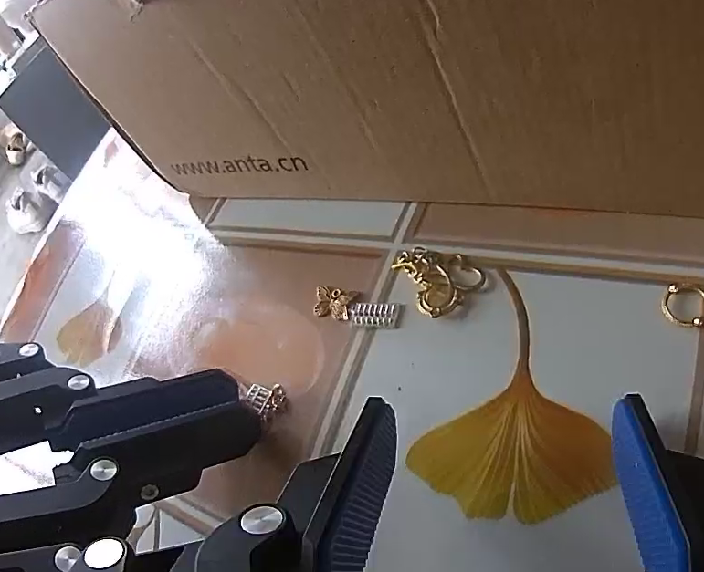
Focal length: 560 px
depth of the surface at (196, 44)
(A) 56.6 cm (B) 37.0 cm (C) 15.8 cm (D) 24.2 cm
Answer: (C)
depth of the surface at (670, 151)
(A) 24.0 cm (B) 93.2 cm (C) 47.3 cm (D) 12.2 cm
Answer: (D)
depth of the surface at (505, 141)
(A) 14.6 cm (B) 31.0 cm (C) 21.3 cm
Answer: (A)
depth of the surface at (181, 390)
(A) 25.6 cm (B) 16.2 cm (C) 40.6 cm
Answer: (B)
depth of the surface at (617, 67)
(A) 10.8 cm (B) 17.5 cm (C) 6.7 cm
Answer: (A)
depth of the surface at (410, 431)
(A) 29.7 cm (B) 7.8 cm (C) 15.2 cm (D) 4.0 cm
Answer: (C)
